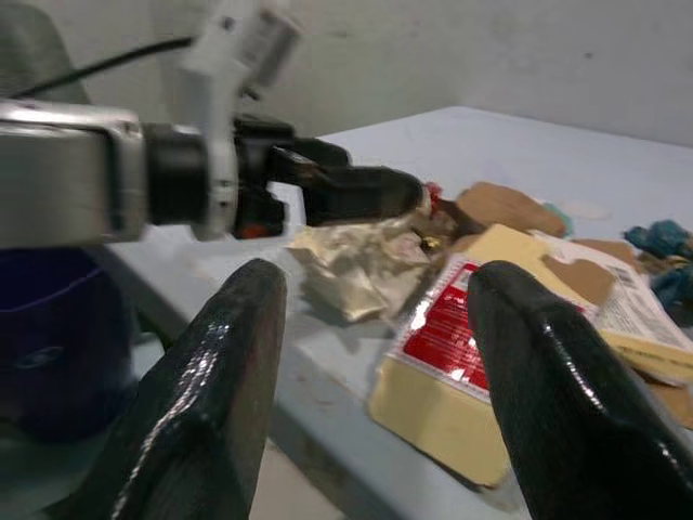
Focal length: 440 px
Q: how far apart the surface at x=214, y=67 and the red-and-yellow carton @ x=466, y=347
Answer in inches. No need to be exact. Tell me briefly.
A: About 7 inches.
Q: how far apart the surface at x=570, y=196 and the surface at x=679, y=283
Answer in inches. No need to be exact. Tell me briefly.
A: About 8 inches.
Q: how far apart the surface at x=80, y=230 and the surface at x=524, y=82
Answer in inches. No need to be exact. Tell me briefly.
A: About 35 inches.
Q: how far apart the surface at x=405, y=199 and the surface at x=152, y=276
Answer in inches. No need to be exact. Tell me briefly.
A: About 8 inches.
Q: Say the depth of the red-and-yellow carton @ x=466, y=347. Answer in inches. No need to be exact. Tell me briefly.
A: Looks like 9 inches.
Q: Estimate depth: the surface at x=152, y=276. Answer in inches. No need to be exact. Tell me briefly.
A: Depth: 13 inches.
